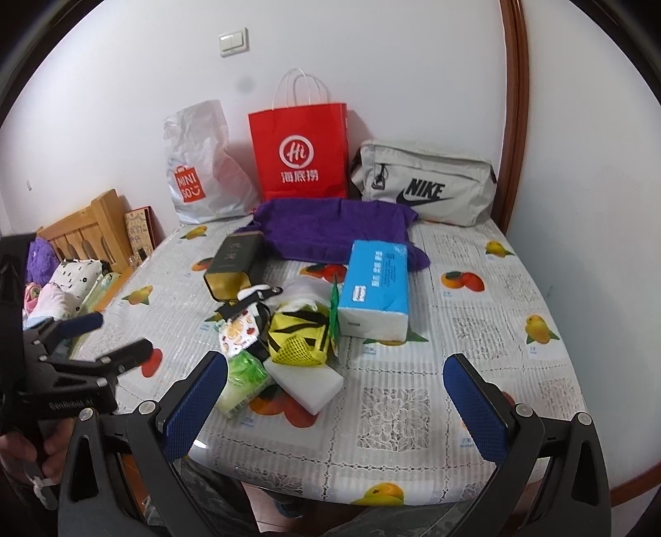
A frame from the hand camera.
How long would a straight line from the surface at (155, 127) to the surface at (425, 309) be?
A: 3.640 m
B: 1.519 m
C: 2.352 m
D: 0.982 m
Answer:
D
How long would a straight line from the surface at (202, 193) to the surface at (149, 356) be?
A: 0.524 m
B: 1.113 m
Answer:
A
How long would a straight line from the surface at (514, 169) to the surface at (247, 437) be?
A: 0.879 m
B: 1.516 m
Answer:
A
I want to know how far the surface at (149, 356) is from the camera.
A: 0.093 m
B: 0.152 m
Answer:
B
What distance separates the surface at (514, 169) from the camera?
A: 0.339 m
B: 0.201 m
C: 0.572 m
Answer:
C
